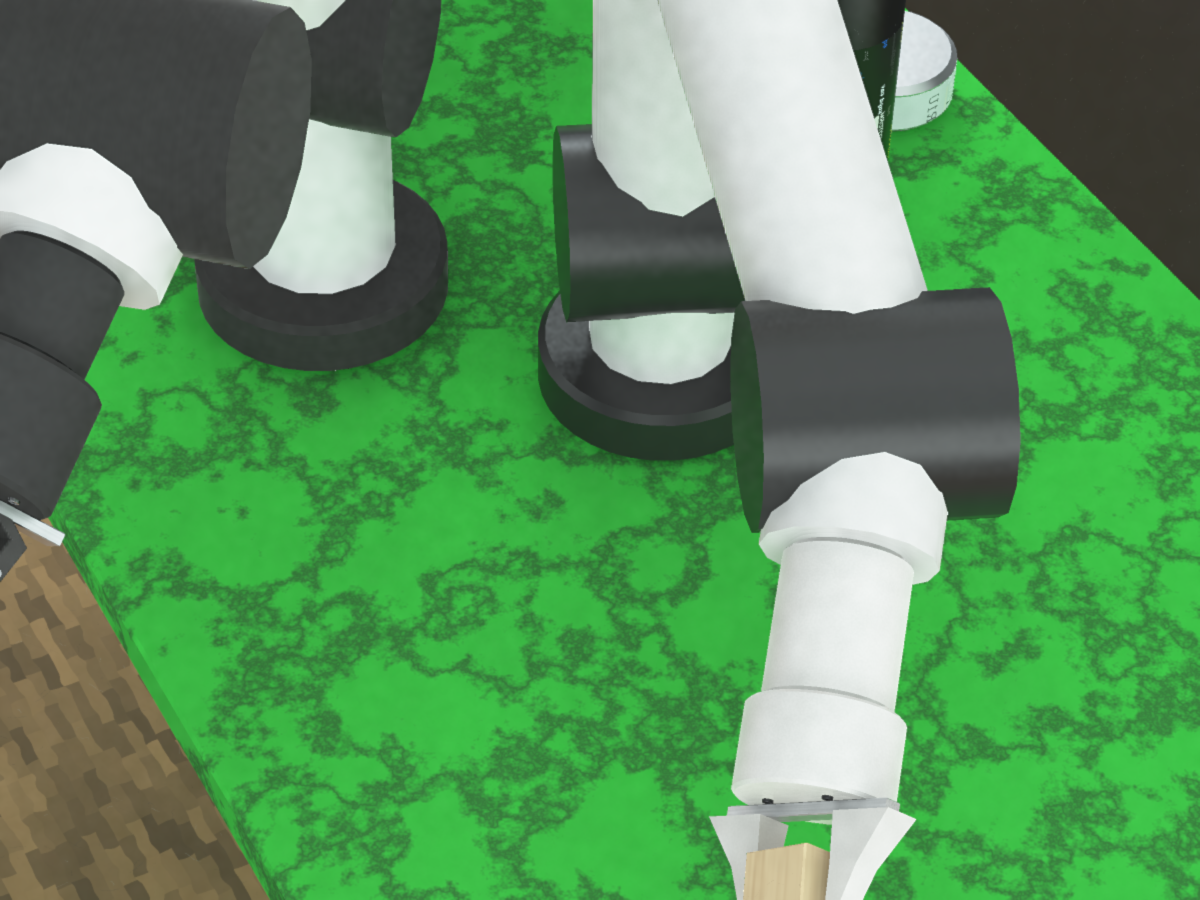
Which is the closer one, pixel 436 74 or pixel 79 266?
pixel 79 266

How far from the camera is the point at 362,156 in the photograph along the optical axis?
1.619 meters

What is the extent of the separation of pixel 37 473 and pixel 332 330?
1.571 ft

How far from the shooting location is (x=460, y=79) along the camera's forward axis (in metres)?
1.865

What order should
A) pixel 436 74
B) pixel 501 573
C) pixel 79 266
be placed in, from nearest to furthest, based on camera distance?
pixel 79 266 → pixel 501 573 → pixel 436 74

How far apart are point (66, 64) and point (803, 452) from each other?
1.150 ft

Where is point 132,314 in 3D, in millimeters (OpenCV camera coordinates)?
(-267, -77, 1712)

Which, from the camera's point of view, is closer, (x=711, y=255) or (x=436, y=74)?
(x=711, y=255)

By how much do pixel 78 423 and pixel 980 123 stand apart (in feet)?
2.621

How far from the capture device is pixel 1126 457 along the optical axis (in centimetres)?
164.6

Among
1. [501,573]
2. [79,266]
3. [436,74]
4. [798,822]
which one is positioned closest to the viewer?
[79,266]

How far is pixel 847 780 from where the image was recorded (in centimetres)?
125.4

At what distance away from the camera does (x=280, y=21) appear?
1230 mm

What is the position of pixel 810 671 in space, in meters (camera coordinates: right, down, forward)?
(0.089, 0.094, 1.276)

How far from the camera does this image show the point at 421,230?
1714 mm

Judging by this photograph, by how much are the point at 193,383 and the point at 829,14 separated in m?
0.480

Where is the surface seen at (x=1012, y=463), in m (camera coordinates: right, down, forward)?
(0.179, 0.006, 1.306)

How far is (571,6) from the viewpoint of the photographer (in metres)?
1.918

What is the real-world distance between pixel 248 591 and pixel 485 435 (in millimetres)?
167

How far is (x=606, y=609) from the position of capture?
1.563 meters

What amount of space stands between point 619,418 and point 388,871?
0.987ft

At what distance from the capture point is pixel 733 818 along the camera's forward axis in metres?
1.302
